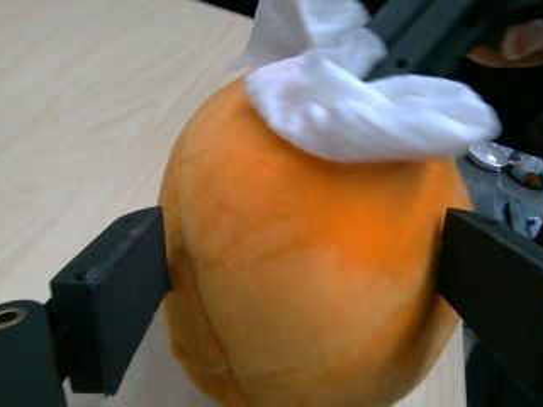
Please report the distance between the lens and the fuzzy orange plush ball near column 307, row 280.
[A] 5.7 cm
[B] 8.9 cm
B
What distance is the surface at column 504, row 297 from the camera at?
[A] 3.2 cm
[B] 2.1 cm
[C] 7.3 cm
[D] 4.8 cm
C
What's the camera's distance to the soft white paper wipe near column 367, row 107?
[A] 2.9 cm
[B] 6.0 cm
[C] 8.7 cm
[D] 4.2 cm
C
